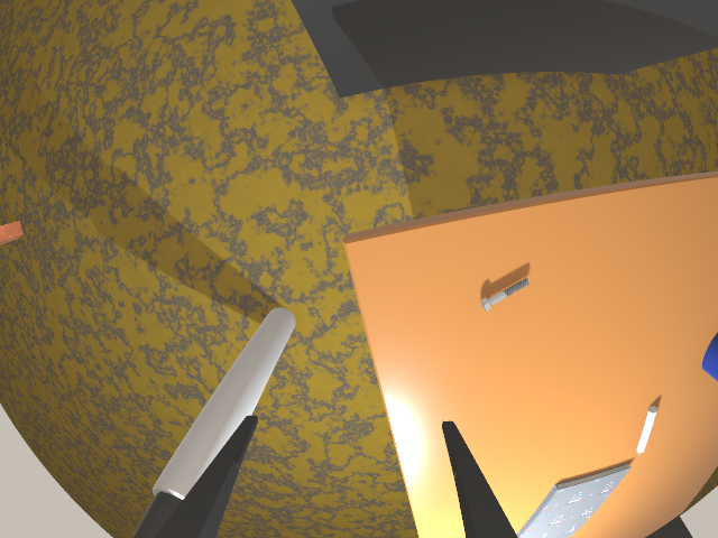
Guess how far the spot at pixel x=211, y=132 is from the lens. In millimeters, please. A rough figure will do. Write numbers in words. seven hundred ninety millimetres
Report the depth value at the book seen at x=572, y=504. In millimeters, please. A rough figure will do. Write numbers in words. three hundred five millimetres
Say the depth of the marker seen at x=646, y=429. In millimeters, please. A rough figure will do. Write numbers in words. two hundred fifty-eight millimetres
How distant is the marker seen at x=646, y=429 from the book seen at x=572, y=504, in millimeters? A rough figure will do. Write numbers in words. one hundred sixty millimetres
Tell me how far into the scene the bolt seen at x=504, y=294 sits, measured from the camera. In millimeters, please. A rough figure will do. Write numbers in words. two hundred fifteen millimetres
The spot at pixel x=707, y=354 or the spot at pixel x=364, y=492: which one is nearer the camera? the spot at pixel x=707, y=354
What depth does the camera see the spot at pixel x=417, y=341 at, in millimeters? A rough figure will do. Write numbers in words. two hundred thirty-seven millimetres
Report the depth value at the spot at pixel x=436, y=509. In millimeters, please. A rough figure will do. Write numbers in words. three hundred eleven millimetres
